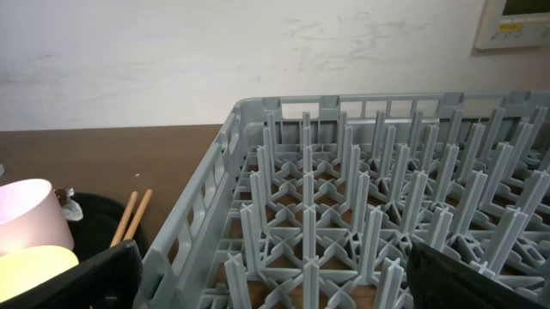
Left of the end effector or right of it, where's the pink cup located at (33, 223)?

Easy: left.

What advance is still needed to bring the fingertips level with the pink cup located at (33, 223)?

14.2 centimeters in the pointing direction.

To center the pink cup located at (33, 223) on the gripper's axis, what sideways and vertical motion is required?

Shift 23.4 centimeters left and 10.3 centimeters down.

